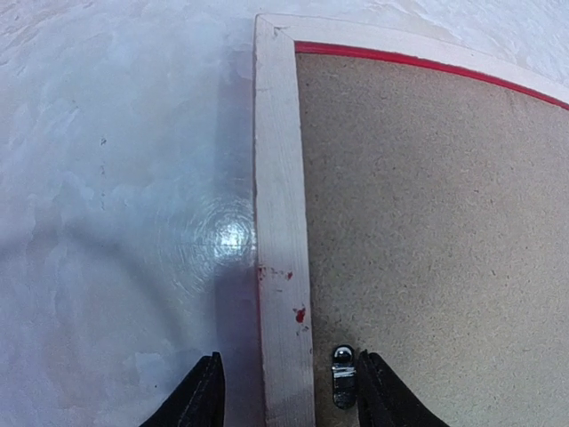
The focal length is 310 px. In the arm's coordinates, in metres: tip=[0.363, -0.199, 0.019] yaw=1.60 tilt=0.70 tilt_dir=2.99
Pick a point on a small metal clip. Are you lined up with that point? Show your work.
Small metal clip: pixel (343, 378)
Where the gripper would land, going straight down: (289, 369)
Error right in the picture ≈ 0.019 m
Error up in the picture ≈ -0.006 m
Picture right, in the arm's axes = (cos(yaw), sin(yaw)) = (cos(1.60), sin(1.60)) = (-0.029, 1.000)
Picture up, in the arm's axes = (-sin(yaw), cos(yaw)) = (-1.000, -0.029)
Move = error right × picture right + error up × picture up = 0.019 × (-0.029, 1.000) + (-0.006) × (-1.000, -0.029) = (0.005, 0.019) m
Target = tip + move = (0.363, -0.199) + (0.005, 0.019) = (0.368, -0.180) m
Distance to move = √(0.005² + 0.019²) = 0.01965 m
Lined up (within 0.02 m)? 0.01965 < 0.02, so yes
